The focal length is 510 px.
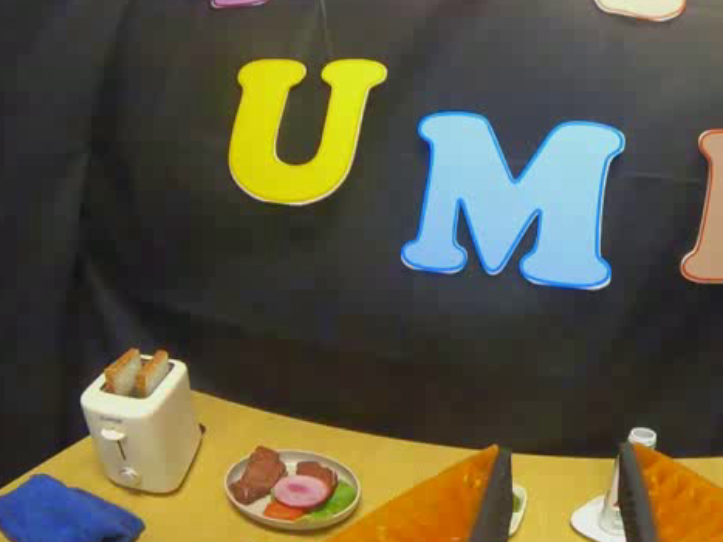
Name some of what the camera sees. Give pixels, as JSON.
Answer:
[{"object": "folded blue cloth", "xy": [68, 527]}]

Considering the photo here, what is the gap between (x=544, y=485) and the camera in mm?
696

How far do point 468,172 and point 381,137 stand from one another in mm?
164

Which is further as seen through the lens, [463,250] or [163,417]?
[463,250]

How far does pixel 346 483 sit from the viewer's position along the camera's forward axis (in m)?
0.66

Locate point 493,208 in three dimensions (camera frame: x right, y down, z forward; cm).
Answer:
(20.5, -11.4, 77.5)

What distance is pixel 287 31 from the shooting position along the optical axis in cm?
86.5

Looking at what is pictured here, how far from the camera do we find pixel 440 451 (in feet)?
2.68

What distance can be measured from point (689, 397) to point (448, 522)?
82.6 centimetres

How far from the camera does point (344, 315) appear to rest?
2.891 ft

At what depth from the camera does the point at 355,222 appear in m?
0.85

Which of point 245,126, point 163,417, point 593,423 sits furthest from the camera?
point 245,126

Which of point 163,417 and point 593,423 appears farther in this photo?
point 593,423

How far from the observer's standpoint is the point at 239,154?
916mm

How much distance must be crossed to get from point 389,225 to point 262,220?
24.2 cm

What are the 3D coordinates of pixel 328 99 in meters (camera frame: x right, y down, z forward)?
(-0.076, -0.332, 0.848)

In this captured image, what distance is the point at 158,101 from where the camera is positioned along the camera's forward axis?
97.4cm

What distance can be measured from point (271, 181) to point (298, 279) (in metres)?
0.20
